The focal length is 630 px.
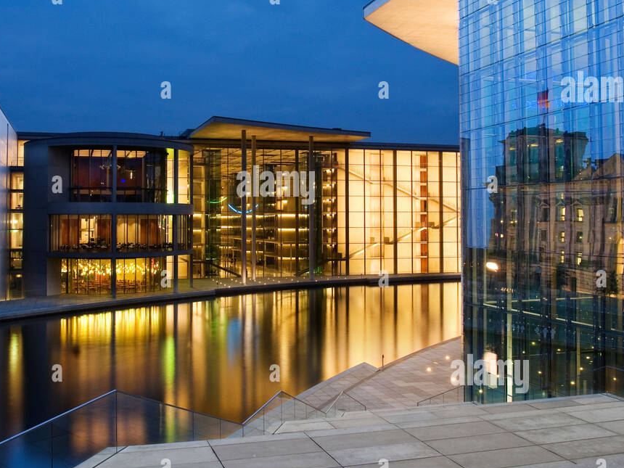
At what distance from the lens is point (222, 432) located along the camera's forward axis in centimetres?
1117

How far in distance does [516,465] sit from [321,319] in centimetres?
2551

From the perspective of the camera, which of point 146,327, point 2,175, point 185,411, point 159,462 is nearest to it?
point 159,462

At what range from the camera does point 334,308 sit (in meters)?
36.7

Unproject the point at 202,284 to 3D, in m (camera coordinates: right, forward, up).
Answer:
(-7.91, 45.18, -3.67)

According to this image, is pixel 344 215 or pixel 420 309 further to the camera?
pixel 344 215

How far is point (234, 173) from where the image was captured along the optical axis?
52016mm

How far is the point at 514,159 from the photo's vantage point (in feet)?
69.2

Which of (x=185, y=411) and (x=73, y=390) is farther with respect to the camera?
(x=73, y=390)

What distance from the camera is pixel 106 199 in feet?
130

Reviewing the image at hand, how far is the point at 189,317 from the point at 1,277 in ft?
41.7

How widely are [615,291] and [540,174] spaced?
442 cm

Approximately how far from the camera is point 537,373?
62.2 feet

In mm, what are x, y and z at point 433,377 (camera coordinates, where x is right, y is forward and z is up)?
(3843, 20401, -4567)

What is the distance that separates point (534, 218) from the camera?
2015 centimetres

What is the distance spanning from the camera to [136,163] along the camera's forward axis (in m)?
39.9

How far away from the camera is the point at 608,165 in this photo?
17.6 m

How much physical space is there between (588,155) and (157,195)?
28998 millimetres

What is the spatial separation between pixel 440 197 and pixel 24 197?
35157 millimetres

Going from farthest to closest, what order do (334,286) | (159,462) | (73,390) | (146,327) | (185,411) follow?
1. (334,286)
2. (146,327)
3. (73,390)
4. (185,411)
5. (159,462)

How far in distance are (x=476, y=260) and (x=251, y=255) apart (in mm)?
28899

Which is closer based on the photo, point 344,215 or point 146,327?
point 146,327

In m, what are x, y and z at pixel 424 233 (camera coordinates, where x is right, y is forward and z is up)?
(10.03, 56.98, 0.08)
